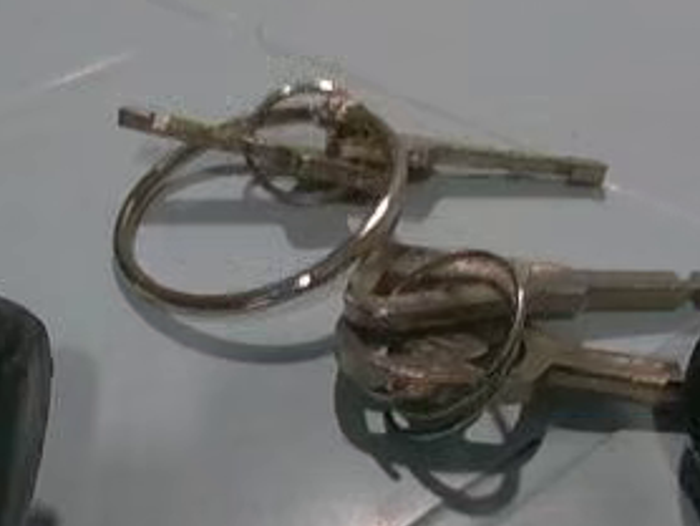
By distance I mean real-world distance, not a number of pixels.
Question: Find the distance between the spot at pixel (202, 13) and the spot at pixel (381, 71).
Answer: 4.2cm

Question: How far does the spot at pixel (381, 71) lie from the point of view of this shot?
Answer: 17.0cm

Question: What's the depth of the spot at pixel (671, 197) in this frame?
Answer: 14.0cm

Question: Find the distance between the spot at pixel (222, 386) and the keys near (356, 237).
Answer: 2.5cm

